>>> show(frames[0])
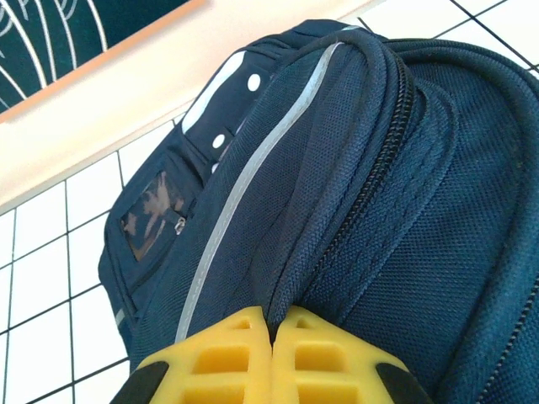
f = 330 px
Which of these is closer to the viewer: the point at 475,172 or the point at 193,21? the point at 475,172
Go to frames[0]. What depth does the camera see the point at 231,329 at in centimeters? 7.8cm
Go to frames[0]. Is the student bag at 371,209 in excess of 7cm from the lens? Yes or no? yes
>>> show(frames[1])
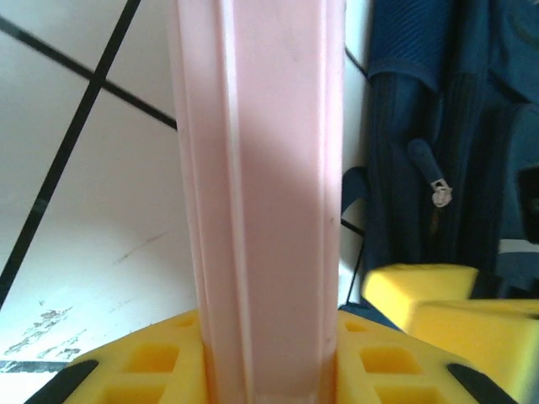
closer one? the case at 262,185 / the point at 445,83 the case at 262,185
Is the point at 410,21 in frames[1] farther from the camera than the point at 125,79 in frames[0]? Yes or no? no
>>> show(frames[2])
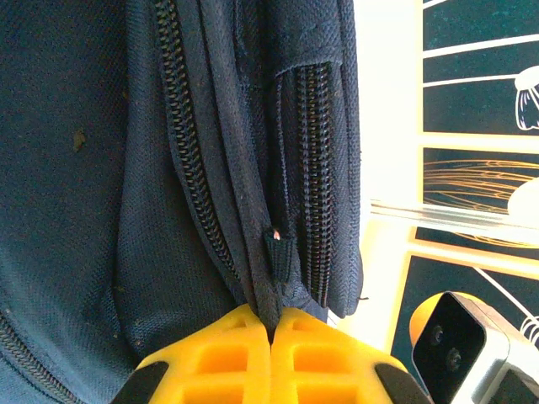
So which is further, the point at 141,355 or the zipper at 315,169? the point at 141,355
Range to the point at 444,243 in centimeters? 77.3cm
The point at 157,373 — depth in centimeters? 6.0cm
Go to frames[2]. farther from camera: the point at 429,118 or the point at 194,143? the point at 429,118
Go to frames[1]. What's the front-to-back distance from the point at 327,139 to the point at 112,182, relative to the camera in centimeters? 7.1cm
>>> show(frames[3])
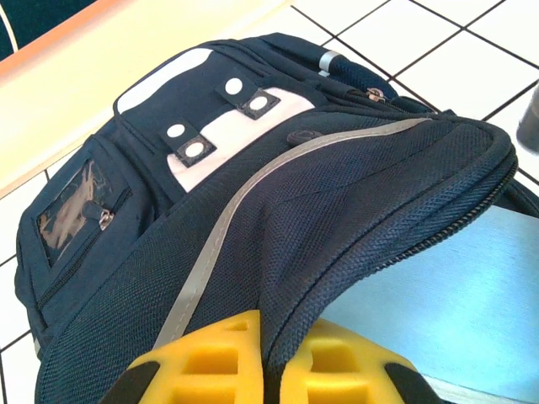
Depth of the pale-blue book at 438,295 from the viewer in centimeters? 13.6cm
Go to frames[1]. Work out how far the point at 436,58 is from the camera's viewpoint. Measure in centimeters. 21.4cm
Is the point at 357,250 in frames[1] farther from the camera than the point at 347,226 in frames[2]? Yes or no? yes
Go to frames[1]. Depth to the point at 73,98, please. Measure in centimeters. 11.3cm
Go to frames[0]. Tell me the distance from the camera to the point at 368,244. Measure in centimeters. 8.9cm
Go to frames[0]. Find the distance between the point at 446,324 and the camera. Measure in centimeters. 7.9cm
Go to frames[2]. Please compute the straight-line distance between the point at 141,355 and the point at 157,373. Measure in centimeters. 4.8cm
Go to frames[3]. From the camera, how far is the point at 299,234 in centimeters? 8.7cm
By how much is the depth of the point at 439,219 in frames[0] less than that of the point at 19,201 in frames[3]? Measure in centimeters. 33.5cm
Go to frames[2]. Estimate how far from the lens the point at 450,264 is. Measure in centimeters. 74.6cm
